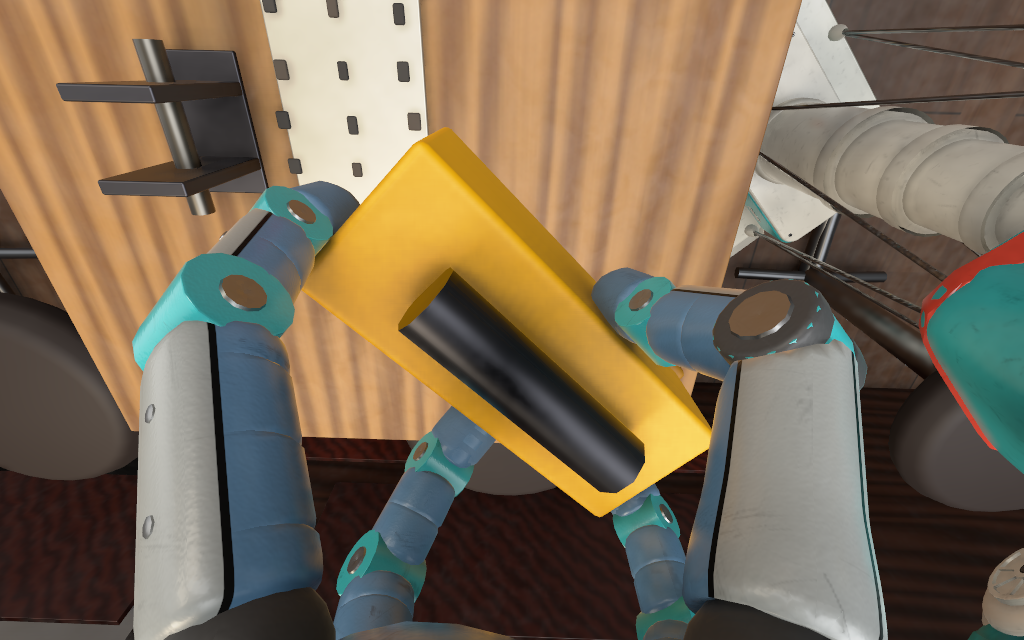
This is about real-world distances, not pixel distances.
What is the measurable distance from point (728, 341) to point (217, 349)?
6.7cm

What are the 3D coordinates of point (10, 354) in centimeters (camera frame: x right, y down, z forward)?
(-78.6, 5.4, 69.2)

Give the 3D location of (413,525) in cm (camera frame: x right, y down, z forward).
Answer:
(-2.4, 4.9, 10.6)

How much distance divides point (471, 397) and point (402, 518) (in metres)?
0.034

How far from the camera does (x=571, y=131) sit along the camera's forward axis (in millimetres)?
435

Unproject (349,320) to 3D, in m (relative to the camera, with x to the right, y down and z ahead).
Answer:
(-0.034, 0.000, 0.093)

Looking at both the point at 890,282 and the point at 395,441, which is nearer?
the point at 395,441

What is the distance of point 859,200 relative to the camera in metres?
0.694

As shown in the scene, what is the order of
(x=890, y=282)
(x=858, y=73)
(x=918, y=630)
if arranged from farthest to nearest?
(x=890, y=282), (x=858, y=73), (x=918, y=630)

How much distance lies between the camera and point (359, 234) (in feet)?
0.279

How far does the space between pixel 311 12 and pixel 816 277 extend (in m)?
1.385

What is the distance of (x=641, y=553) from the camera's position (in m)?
0.116

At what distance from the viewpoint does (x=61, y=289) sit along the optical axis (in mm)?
536

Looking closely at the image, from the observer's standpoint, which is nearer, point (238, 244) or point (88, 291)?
point (238, 244)

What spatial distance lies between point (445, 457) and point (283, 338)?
525 mm

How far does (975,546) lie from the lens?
41.46 inches

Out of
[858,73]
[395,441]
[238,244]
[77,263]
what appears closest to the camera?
[238,244]

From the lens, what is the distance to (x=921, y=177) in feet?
1.918

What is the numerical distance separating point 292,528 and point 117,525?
4.668ft

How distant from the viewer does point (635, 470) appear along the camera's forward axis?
0.098 metres

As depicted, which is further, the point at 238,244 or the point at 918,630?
the point at 918,630

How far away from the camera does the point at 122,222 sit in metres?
0.492

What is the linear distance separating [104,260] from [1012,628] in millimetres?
855
